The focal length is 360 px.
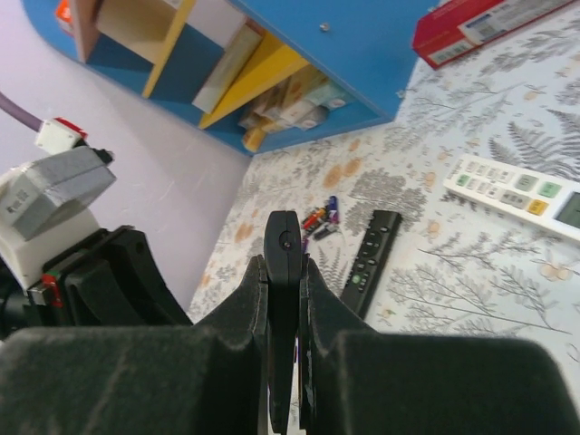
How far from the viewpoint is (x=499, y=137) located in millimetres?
314

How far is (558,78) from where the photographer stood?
0.29 meters

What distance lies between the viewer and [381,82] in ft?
1.43

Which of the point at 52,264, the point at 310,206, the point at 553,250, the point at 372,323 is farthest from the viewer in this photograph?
the point at 310,206

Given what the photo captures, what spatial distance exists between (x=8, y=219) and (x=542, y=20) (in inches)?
17.33

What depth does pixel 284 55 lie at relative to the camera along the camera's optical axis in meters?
0.46

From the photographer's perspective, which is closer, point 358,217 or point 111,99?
point 358,217

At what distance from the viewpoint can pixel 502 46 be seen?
0.35 m

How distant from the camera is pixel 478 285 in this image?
27.5cm

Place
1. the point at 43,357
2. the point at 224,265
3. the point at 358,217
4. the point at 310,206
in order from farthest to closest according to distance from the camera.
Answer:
the point at 224,265 > the point at 310,206 > the point at 358,217 > the point at 43,357

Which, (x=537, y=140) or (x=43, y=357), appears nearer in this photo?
(x=43, y=357)

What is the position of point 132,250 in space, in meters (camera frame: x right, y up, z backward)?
(-0.097, -0.018, -0.218)

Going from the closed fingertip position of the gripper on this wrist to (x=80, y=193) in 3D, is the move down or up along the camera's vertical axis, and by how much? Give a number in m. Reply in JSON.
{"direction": "up", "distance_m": 0.033}

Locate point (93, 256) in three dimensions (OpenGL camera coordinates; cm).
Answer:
(-11.3, -2.0, -20.3)

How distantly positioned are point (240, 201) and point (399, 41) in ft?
1.56

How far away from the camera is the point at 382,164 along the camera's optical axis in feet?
1.43

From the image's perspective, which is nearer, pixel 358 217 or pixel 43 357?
pixel 43 357

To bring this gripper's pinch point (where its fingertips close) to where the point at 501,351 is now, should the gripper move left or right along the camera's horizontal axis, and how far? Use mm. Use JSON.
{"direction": "right", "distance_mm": 21}

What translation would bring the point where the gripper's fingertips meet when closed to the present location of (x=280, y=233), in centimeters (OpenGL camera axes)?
(-0.2, 1.5, 2.1)

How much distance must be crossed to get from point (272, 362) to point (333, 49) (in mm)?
377

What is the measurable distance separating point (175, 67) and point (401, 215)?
65.1 cm

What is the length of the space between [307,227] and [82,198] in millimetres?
351

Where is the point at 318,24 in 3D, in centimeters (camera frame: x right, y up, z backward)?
(3.1, 21.8, -38.9)

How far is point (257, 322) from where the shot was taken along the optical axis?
0.09m

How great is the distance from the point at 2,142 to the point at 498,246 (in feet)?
2.69

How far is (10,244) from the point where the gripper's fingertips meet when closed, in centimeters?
13.6

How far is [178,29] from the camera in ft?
1.47
